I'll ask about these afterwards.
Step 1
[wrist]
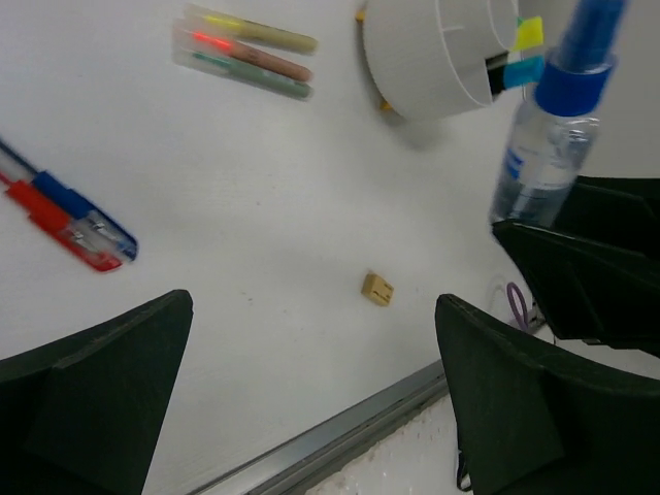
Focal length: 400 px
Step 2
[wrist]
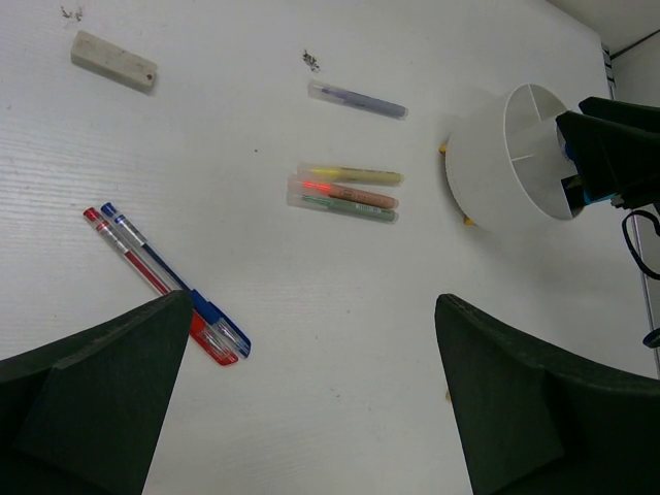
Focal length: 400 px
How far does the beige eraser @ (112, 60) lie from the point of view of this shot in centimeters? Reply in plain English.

28.8 cm or so.

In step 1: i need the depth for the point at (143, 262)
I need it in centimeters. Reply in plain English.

I'd say 24.8 cm.

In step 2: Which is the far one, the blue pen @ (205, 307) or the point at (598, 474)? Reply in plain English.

It would be the blue pen @ (205, 307).

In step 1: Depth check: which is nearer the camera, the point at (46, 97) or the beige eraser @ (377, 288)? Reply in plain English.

Looks like the point at (46, 97).

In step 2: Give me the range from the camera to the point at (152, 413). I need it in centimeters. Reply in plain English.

11.8 cm from the camera.

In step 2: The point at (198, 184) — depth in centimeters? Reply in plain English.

Roughly 31.6 cm from the viewpoint.

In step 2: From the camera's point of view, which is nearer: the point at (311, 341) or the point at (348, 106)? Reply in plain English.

Closer: the point at (311, 341)

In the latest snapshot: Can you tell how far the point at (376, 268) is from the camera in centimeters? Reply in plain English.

38.9 cm.

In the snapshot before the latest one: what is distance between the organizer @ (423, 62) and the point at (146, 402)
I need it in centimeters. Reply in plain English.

Approximately 33.7 cm.

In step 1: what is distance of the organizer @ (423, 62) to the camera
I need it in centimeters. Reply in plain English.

It's 34.4 cm away.

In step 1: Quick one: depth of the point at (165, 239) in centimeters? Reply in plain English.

Estimated at 25.8 cm.

